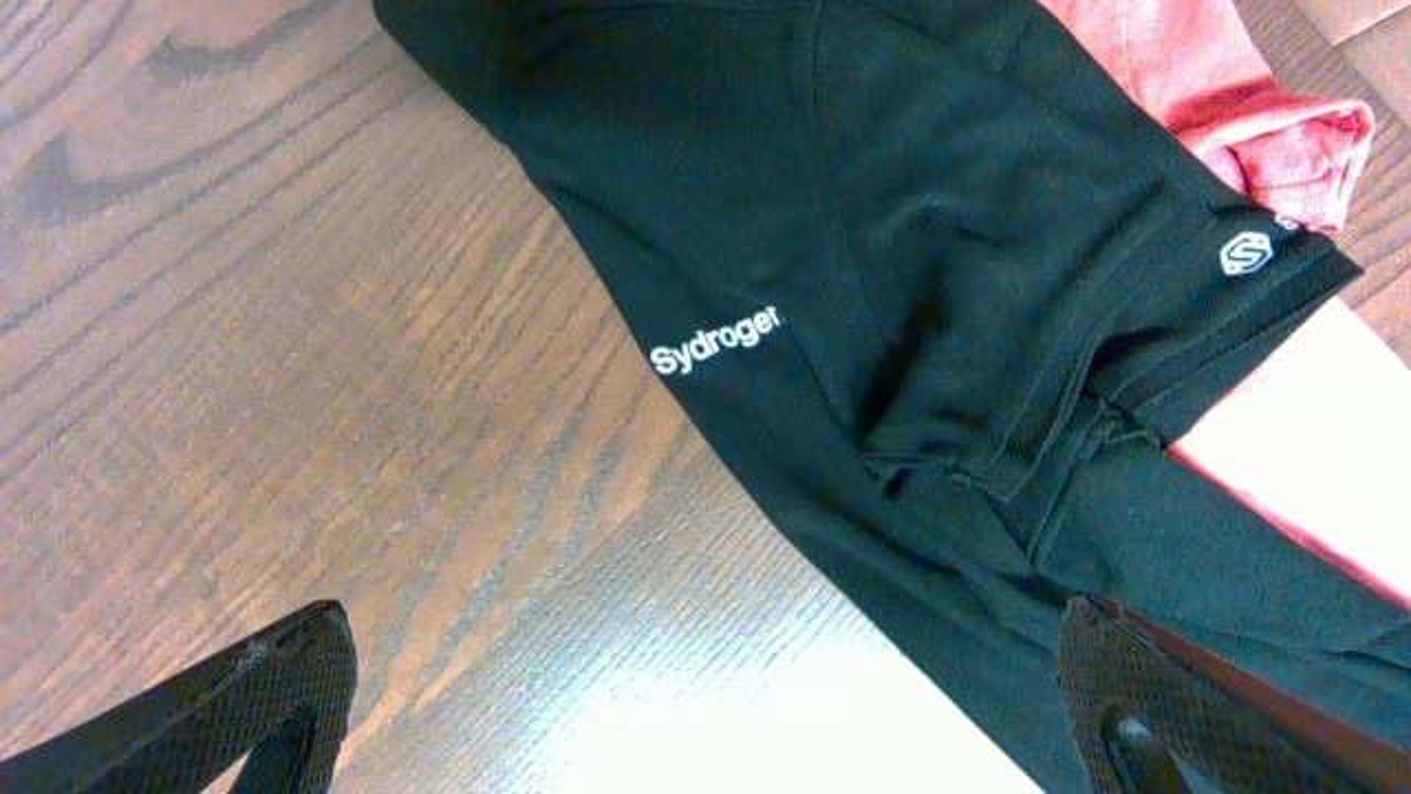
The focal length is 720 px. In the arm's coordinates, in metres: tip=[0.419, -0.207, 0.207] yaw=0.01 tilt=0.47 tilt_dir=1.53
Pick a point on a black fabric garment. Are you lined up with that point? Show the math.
Black fabric garment: pixel (913, 245)
Where the gripper would land: (687, 497)
Offset right in the picture ≈ 0.093 m
Offset up in the picture ≈ 0.105 m
Picture right, in the arm's axes = (cos(yaw), sin(yaw)) = (cos(0.01), sin(0.01)) = (1.000, 0.010)
Picture up, in the arm's axes = (-sin(yaw), cos(yaw)) = (-0.010, 1.000)
Move = offset right × picture right + offset up × picture up = 0.093 × (1.000, 0.010) + 0.105 × (-0.010, 1.000) = (0.092, 0.106) m
New position = tip + move = (0.419, -0.207) + (0.092, 0.106) = (0.511, -0.101) m
Distance to move = √(0.092² + 0.106²) = 0.140 m
Lined up (within 0.02 m)? 0.140 ≥ 0.02, so no
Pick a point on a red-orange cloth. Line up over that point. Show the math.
Red-orange cloth: pixel (1275, 140)
Where the gripper would land: (687, 497)
Offset right in the picture ≈ 0.238 m
Offset up in the picture ≈ 0.148 m
Picture right, in the arm's axes = (cos(yaw), sin(yaw)) = (cos(0.01), sin(0.01)) = (1.000, 0.010)
Picture up, in the arm's axes = (-sin(yaw), cos(yaw)) = (-0.010, 1.000)
Move = offset right × picture right + offset up × picture up = 0.238 × (1.000, 0.010) + 0.148 × (-0.010, 1.000) = (0.237, 0.150) m
New position = tip + move = (0.419, -0.207) + (0.237, 0.150) = (0.656, -0.057) m
Distance to move = √(0.237² + 0.150²) = 0.280 m
Already lined up (within 0.02 m)? 0.280 ≥ 0.02, so no
